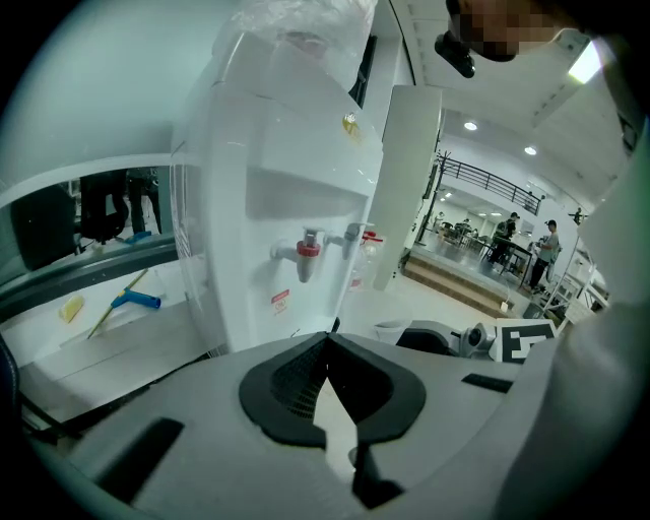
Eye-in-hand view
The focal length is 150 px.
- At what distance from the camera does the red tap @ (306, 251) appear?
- 15.1 centimeters
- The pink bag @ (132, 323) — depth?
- not in this picture
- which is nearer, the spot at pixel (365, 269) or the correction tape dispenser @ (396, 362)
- not visible
